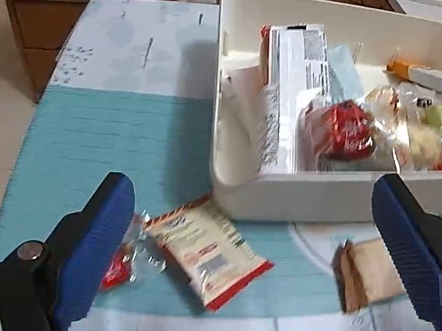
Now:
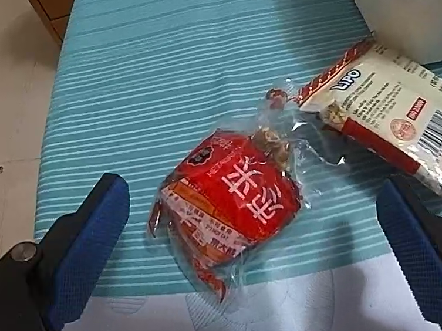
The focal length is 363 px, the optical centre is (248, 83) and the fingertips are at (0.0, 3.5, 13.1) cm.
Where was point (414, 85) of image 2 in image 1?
[215, 234]
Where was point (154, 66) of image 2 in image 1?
[76, 170]
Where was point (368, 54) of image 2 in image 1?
[198, 208]
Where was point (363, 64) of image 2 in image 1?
[190, 214]
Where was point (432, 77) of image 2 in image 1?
[232, 232]
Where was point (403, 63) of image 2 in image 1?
[218, 218]
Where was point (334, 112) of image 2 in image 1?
[159, 238]
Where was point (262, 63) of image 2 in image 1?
[140, 191]
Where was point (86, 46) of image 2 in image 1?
[40, 139]
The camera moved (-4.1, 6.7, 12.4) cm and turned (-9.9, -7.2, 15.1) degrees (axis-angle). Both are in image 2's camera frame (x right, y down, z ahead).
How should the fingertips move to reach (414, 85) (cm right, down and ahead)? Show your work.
Same point in image 1: (215, 234)
Lens distortion: too large to triangulate
Depth by eye ~ 14.8 cm
Right of the camera ~ 7.3 cm
Down from the camera ~ 0.1 cm
From the fingertips = (right, down, depth) - fingertips = (7.3, 0.1, 14.8) - (0.0, 3.5, 13.1) = (7.3, -3.4, 1.7) cm
Would the fingertips close on that exact spot? no
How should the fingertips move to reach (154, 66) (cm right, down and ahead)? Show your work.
Same point in image 1: (76, 170)
Lens distortion: too large to triangulate
Depth by eye ~ 20.4 cm
Right of the camera = (x - centre x) * depth / focal length = (154 - 248) * 20.4 / 363 = -5.3 cm
Down from the camera = (y - centre y) * depth / focal length = (66 - 83) * 20.4 / 363 = -1.0 cm
From the fingertips = (right, down, depth) - fingertips = (-5.3, -1.0, 20.4) - (0.0, 3.5, 13.1) = (-5.3, -4.5, 7.3) cm
Would the fingertips close on that exact spot? no
